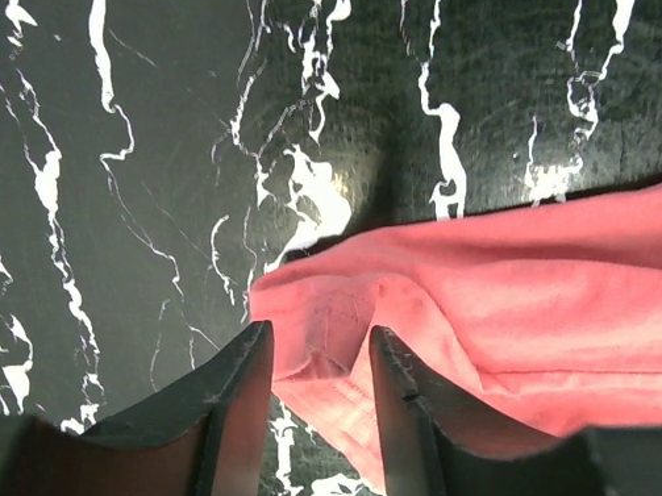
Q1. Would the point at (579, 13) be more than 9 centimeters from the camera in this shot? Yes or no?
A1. Yes

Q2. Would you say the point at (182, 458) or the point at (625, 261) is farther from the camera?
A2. point at (625, 261)

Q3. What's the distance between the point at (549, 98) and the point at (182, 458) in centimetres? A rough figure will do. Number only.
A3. 18

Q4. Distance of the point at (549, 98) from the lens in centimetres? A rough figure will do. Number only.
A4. 19

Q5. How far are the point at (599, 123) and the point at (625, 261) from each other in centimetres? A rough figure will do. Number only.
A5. 5

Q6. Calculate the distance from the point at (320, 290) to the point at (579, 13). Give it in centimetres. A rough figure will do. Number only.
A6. 13

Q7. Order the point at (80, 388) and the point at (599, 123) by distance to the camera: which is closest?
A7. point at (599, 123)

